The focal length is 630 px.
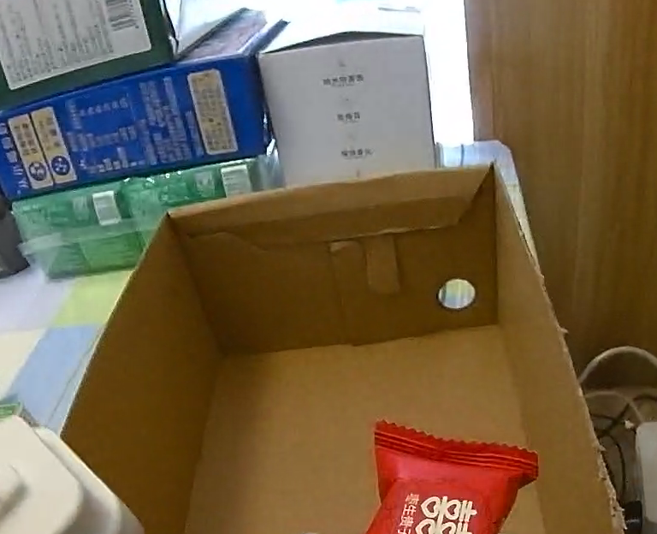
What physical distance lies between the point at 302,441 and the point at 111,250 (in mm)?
314

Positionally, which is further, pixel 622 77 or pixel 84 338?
pixel 622 77

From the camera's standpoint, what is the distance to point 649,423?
0.681 metres

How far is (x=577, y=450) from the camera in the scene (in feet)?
0.708

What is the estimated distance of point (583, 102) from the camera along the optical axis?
66.9 cm

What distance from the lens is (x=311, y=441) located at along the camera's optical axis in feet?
1.291

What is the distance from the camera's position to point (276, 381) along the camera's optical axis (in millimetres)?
444

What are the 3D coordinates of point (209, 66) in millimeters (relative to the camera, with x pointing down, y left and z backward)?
(-164, 97, -496)

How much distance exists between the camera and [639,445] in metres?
0.656

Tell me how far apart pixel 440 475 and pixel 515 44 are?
1.988 feet

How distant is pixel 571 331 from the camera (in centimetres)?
85.0

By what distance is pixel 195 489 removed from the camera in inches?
14.85

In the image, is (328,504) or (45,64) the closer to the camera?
(328,504)

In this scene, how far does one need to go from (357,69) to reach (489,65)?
0.227m

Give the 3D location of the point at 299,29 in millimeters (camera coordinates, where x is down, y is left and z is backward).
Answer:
(-210, 29, -539)

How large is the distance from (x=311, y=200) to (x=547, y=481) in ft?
0.710

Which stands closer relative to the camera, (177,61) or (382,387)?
(382,387)
